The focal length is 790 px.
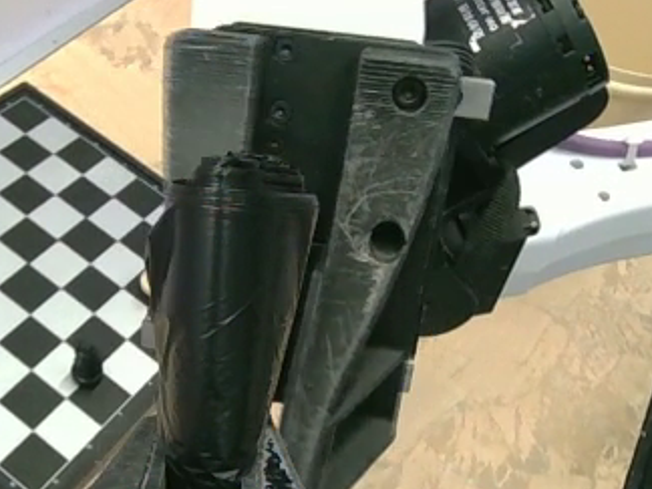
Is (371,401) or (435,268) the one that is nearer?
(371,401)

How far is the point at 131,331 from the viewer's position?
623mm

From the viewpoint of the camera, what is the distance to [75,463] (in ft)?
1.776

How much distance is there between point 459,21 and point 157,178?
51.7 cm

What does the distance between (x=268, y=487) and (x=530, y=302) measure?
74.0cm

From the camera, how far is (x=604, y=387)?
77.4cm

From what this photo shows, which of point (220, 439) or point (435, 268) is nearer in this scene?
point (220, 439)

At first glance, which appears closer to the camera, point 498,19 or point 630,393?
point 498,19

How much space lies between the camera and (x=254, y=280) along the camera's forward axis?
0.354 ft

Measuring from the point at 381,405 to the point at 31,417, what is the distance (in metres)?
0.418

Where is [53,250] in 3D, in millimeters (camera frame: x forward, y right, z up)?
(648, -231, -5)

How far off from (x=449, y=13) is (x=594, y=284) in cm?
65.8

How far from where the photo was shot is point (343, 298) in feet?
0.592

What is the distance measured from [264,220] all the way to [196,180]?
11 millimetres

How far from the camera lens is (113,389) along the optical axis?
586 mm

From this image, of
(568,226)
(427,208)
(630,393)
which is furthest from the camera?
(630,393)

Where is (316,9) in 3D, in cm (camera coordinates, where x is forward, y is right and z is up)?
(19.8, -0.3, 5.7)

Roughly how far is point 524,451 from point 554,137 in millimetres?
471

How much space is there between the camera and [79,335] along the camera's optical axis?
23.85 inches

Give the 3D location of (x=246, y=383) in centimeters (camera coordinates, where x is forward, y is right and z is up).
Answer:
(10.9, -1.1, -2.0)

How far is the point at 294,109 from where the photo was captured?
190 millimetres

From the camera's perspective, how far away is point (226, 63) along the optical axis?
0.599 ft

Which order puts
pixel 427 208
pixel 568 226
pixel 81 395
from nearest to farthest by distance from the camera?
pixel 427 208
pixel 568 226
pixel 81 395
